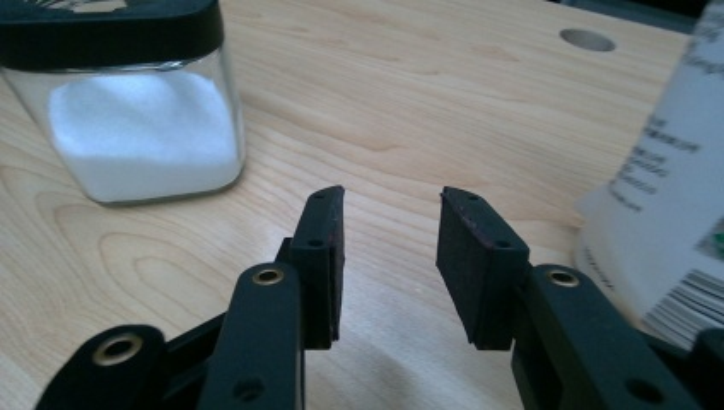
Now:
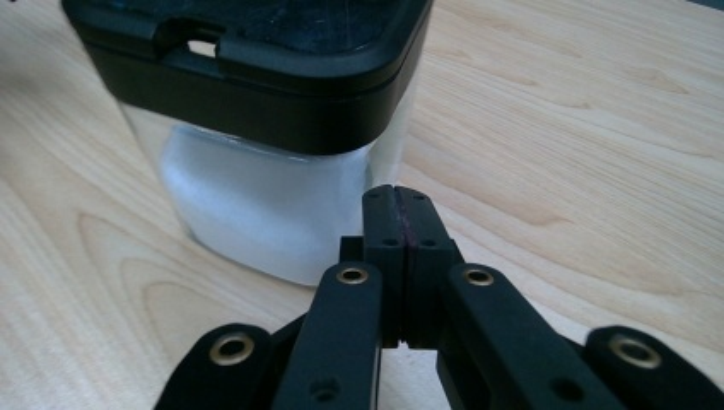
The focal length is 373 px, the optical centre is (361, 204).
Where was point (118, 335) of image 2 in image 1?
[32, 239]
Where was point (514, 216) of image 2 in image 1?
[361, 146]
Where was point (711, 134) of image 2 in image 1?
[528, 86]
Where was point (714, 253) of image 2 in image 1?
[509, 160]
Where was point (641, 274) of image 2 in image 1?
[451, 176]
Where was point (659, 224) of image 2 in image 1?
[473, 145]
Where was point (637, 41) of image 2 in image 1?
[488, 27]
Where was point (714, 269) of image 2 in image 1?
[506, 169]
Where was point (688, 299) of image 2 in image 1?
[482, 188]
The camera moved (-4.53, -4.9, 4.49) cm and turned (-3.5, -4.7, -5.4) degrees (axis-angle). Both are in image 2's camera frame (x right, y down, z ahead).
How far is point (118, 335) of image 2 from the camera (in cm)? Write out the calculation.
Match in image 1: (32, 239)
Lens distortion: small
Corrected for the turn = (32, 239) rotated by (3.5, 4.7, 5.4) degrees = (83, 187)
Parallax in y = 187 − 335 = -148 px
Pixels from centre = 187 − 204 = -17 px
Depth = (focal length × move down − pixels from centre × move ahead) ÷ parallax = (373 × (-4.9) − (-17) × 4.49) ÷ (-148) = (-1827.7 − (-76.33)) ÷ (-148) = -1751.37 ÷ (-148) = 11.8 cm
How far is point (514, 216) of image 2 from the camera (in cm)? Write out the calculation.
Match in image 1: (361, 146)
Lens distortion: small
Corrected for the turn = (361, 146) rotated by (3.5, 4.7, 5.4) degrees = (398, 124)
Parallax in x = 398 − 514 = -116 px
Pixels from centre = 398 − 361 = 37 px
Depth = (focal length × move right − pixels from centre × move ahead) ÷ parallax = (373 × (-4.53) − 37 × 4.49) ÷ (-116) = (-1689.69 − 166.13) ÷ (-116) = -1855.82 ÷ (-116) = 16.0 cm
